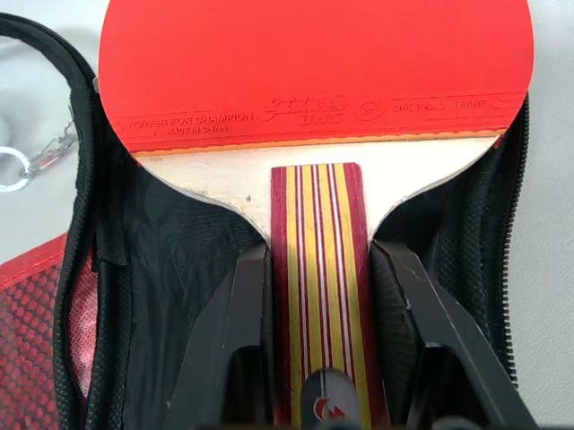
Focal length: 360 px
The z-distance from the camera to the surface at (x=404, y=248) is 8.2 cm.
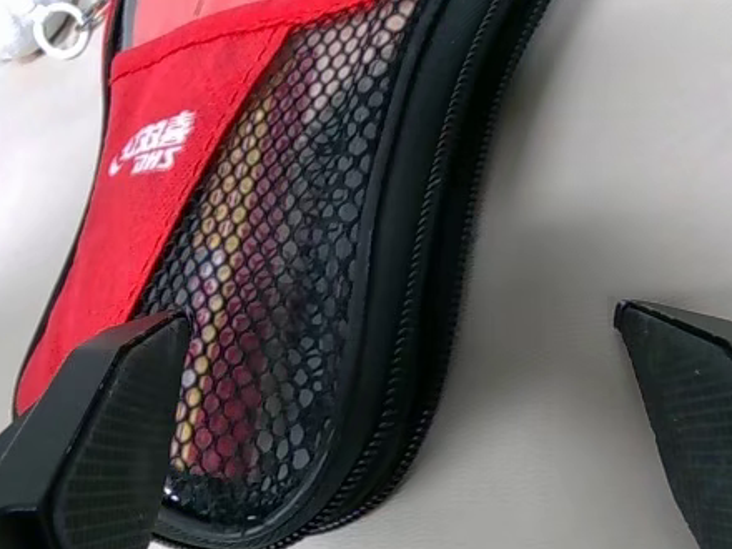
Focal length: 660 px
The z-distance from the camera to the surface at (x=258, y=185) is 13.4 cm.
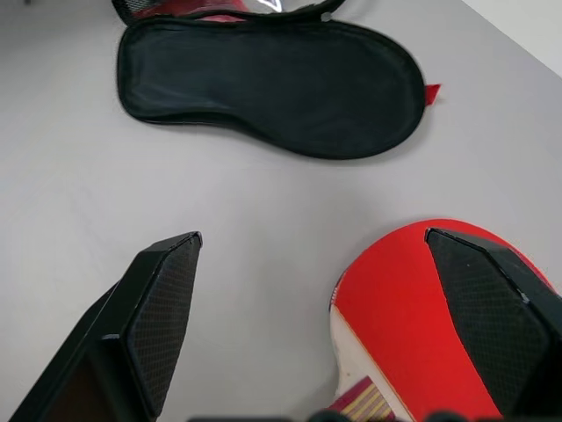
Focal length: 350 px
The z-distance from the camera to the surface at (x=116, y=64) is 29.8 cm.
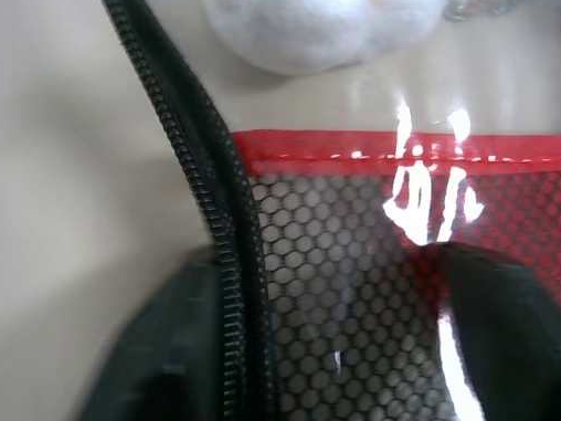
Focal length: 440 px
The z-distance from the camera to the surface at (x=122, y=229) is 10.2 cm.
